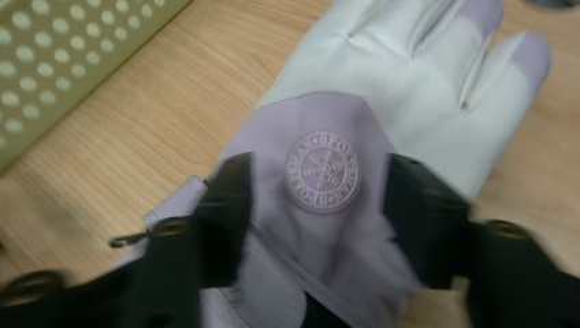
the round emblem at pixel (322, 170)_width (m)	0.03
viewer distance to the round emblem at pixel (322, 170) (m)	0.11
